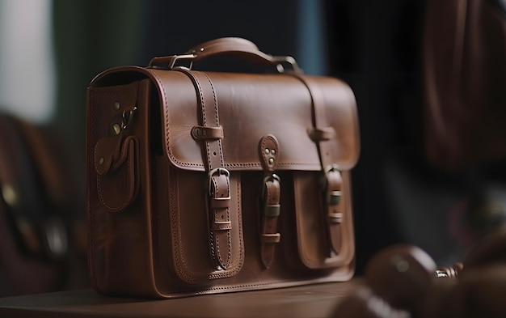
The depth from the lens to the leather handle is 1.99 m.
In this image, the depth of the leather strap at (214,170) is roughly 1.85 m.
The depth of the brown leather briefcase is 1.85 m.
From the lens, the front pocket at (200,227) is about 1.84 m away.
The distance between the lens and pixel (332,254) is 2.03 m.
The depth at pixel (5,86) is 1.95 m.
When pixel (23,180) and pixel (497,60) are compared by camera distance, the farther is pixel (497,60).
